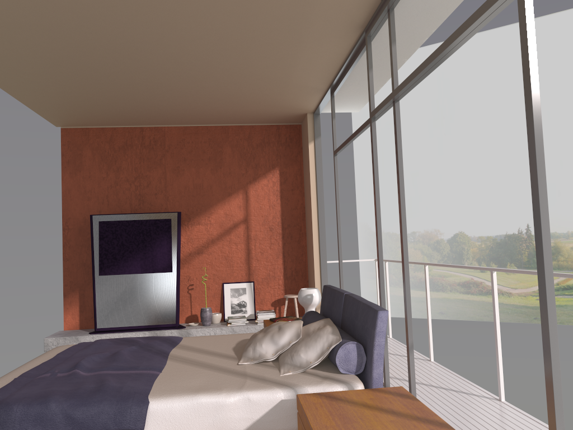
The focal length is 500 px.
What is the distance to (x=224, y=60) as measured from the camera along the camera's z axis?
4871 millimetres

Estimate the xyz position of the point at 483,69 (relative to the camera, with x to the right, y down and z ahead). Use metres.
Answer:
(8.67, -6.43, 21.87)

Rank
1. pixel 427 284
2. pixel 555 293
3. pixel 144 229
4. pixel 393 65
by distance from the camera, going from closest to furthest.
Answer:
pixel 393 65 → pixel 427 284 → pixel 144 229 → pixel 555 293

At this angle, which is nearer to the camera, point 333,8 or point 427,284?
point 333,8

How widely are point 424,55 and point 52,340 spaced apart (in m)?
21.5

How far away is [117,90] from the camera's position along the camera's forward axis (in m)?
5.62

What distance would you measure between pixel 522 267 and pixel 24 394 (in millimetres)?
21410

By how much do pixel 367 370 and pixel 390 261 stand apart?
138 inches

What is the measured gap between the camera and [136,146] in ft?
23.7

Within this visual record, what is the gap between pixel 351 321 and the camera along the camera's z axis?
10.8 feet

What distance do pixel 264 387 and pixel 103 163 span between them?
5408mm

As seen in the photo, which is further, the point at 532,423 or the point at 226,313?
the point at 226,313

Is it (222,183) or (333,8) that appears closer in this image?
(333,8)

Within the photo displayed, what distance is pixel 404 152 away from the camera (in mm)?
23731

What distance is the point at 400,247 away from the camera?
2371 cm

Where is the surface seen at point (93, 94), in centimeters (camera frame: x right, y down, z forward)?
(-223, -139, 573)

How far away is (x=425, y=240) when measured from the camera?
23.1m

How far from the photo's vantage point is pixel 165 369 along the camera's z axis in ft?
10.4

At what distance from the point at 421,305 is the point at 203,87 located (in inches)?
776

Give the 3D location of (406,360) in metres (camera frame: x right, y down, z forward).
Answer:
(1.26, 1.52, 5.20)

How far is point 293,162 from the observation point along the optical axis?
7461 millimetres

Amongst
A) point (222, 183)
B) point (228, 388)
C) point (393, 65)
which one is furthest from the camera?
point (222, 183)

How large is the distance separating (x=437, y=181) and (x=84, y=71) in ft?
65.5
